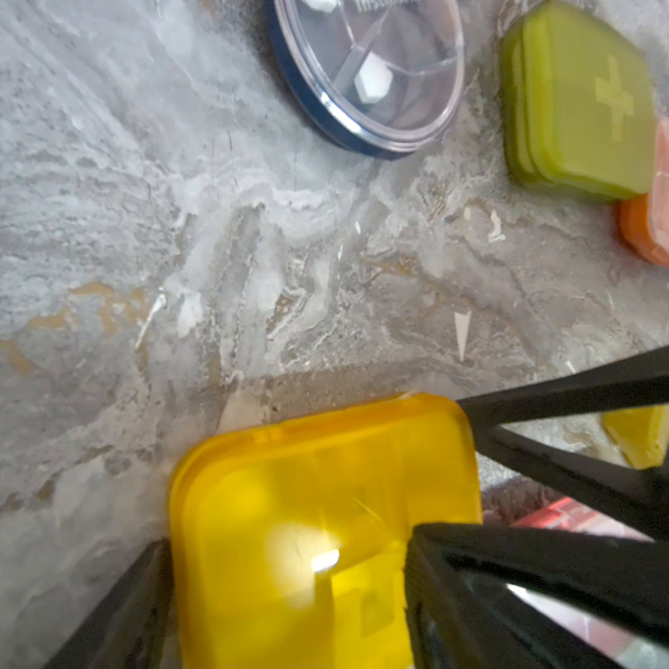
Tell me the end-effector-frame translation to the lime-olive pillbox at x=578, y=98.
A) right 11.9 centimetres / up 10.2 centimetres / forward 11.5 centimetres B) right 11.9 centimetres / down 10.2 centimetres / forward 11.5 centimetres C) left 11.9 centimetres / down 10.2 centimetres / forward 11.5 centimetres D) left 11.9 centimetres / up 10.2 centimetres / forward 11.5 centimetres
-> A) right 11.9 centimetres / up 10.2 centimetres / forward 11.5 centimetres
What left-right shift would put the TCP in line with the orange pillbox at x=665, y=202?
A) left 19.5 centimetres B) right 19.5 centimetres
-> B) right 19.5 centimetres
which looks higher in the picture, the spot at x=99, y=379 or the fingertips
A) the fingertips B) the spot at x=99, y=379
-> B) the spot at x=99, y=379
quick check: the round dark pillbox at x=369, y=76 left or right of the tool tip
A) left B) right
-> B) right
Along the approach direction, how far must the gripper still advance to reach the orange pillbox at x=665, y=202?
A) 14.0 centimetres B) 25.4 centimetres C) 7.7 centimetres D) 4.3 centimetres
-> A) 14.0 centimetres
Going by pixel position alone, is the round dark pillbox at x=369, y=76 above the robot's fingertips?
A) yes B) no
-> A) yes
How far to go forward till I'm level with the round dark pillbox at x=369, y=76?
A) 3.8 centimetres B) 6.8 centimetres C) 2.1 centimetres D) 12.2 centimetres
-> B) 6.8 centimetres
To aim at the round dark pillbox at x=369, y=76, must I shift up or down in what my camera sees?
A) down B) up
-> B) up
